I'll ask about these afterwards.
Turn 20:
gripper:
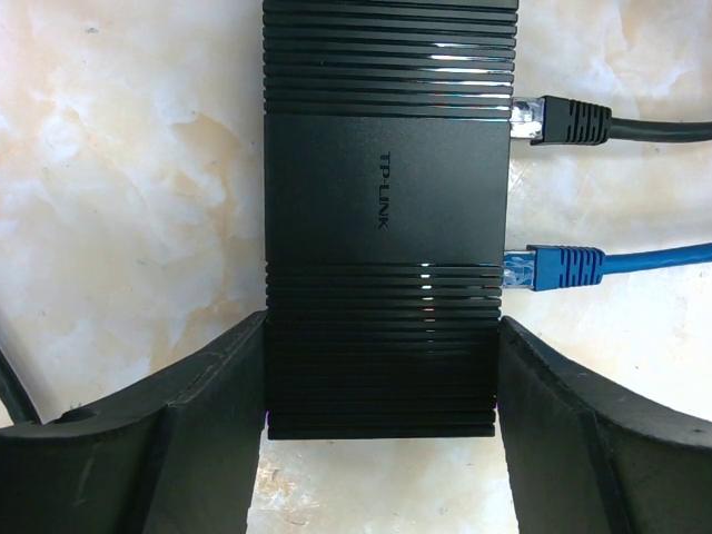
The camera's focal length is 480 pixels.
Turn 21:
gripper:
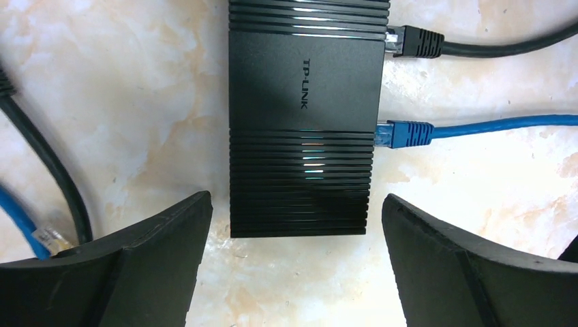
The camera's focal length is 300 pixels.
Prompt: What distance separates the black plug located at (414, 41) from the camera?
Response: 5.3 in

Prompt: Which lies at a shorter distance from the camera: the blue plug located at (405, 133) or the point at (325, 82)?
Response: the point at (325, 82)

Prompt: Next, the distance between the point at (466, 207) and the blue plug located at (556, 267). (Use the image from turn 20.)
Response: 1.4 in

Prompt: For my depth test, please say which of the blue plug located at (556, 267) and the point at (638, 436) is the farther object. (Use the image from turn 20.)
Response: the blue plug located at (556, 267)

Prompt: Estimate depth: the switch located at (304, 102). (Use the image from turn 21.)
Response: 4.9 in

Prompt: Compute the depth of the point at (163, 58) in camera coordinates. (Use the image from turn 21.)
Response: 5.4 in

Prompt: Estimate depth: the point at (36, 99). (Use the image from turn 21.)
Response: 5.3 in

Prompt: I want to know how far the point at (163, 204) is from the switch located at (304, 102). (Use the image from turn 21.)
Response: 3.6 in

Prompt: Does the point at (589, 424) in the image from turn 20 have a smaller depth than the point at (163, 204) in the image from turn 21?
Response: yes

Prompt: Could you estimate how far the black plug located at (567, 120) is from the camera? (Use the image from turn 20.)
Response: 5.3 in

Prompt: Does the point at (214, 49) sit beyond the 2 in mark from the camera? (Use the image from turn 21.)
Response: yes

